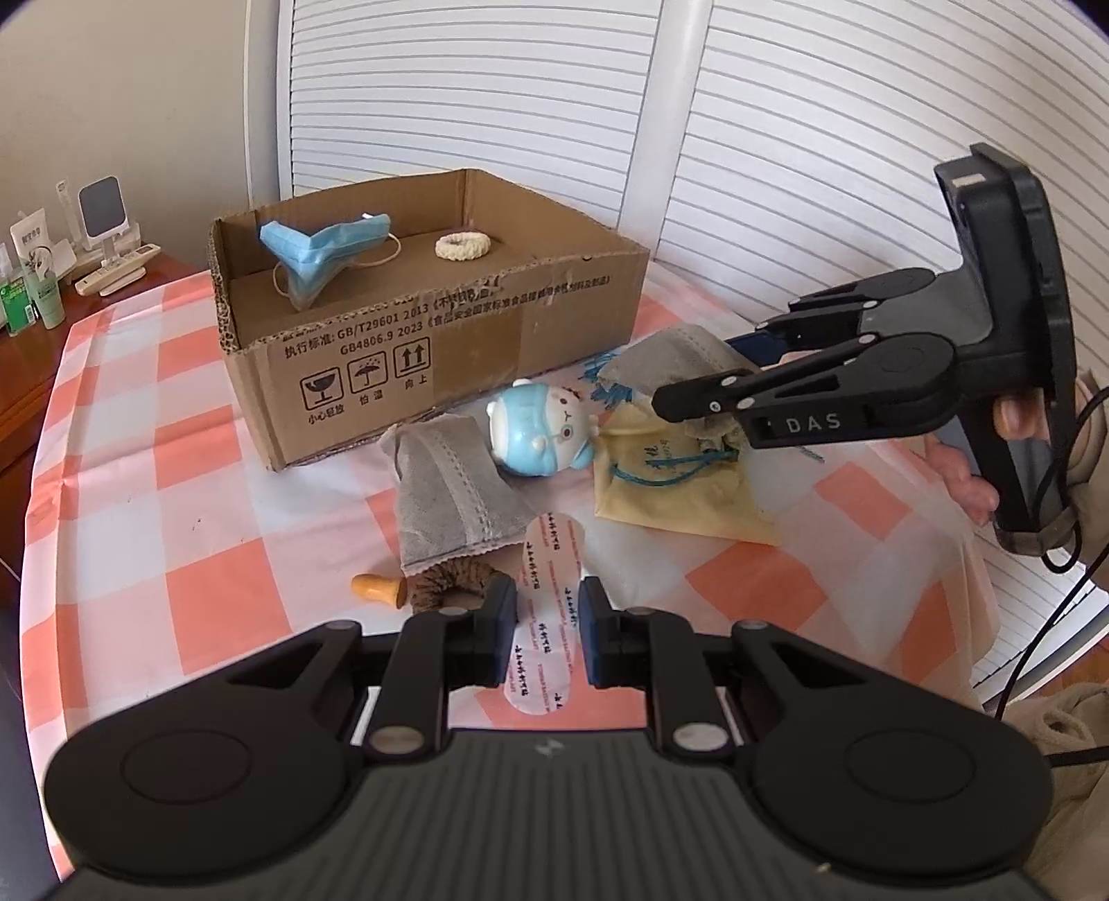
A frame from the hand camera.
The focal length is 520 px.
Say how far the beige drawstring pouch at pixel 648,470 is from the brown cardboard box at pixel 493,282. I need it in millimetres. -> 122 millimeters
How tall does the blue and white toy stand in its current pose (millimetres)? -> 41 millimeters
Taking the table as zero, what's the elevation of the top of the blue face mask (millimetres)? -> 63 millimeters
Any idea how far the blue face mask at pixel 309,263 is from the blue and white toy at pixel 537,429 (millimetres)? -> 211 millimeters
